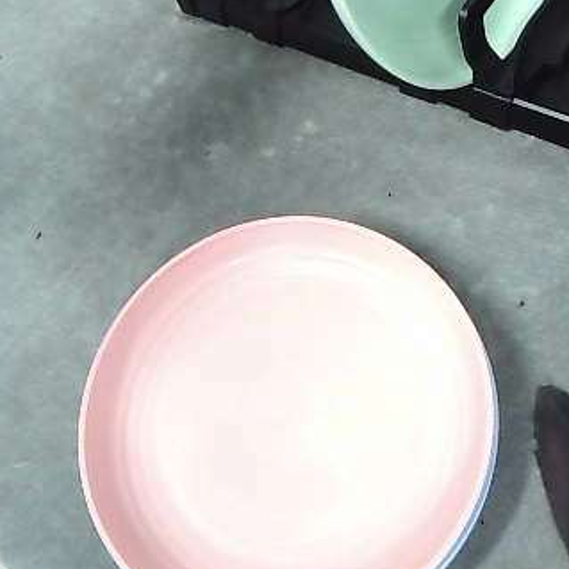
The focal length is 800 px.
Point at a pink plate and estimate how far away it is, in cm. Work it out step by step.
Position in the image: (288, 412)
Edge pixels: (81, 431), (494, 431)
Apparent span = 494 - 81 = 413 px
Physical span ≈ 19.8 cm
Distance from the camera = focal length · physical span / apparent span = 800 · 19.8 / 413 = 38.4 cm
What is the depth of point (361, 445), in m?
0.382
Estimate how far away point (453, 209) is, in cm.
44.0
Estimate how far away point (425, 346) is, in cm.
39.4
